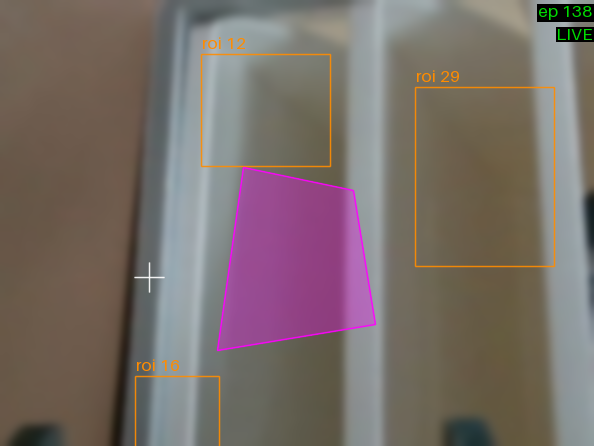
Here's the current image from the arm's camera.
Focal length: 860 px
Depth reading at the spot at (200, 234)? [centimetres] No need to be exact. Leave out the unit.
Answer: 31
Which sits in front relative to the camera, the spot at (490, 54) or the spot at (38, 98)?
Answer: spot at (38, 98)
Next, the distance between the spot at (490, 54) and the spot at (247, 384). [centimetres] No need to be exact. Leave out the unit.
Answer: 15
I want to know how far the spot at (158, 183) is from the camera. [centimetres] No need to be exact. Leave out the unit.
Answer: 32
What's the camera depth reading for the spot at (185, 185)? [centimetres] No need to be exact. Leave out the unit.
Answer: 32
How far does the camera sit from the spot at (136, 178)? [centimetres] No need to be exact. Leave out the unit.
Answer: 32
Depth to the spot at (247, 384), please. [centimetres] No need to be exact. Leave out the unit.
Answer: 33
